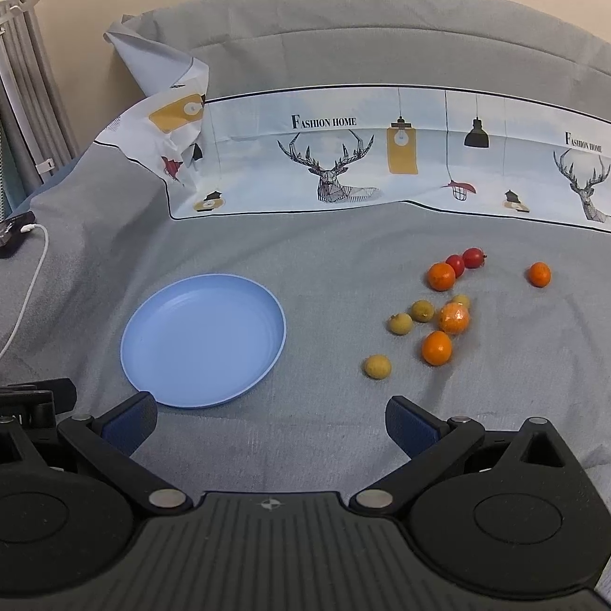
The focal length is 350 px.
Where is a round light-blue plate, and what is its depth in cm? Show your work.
Location: (208, 336)
Endpoints: (125, 373), (281, 308)
Size in the image = sqrt((281 - 125)^2 + (373 - 308)^2) = 169 px
True size: about 19.5 cm
Distance from the camera = focal length * true size / size in the image = 350 * 19.5 / 169 = 40.4 cm
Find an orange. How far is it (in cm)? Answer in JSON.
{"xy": [438, 347], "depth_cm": 34.7}
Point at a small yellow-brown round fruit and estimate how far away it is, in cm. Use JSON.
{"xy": [378, 368], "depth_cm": 35.0}
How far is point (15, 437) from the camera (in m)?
0.068
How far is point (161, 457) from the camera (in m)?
0.314
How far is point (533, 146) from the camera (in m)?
0.523
